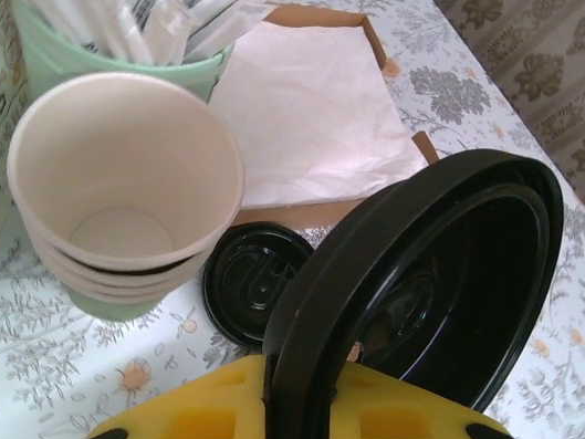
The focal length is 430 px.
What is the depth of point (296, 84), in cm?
38.8
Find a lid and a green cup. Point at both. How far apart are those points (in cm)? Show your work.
Lid: at (256, 259), depth: about 32.2 cm
Green cup: at (54, 60), depth: about 19.1 cm
Difference across the image: about 12.9 cm
Depth difference = 32.2 - 19.1 = 13.1 cm
Total distance = sqrt(difference across the image^2 + depth difference^2) = sqrt(12.9^2 + 13.1^2) = 18.4 cm
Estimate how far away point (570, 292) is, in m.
0.473
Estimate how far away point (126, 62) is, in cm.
18.6
